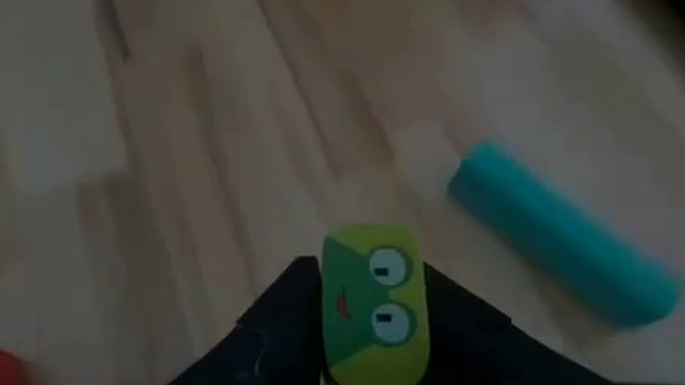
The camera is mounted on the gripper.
How far does the teal block @ (563, 235) lie from the point of view of this shot?
It's 0.169 metres away.
Can you see the yellow-green block?
yes
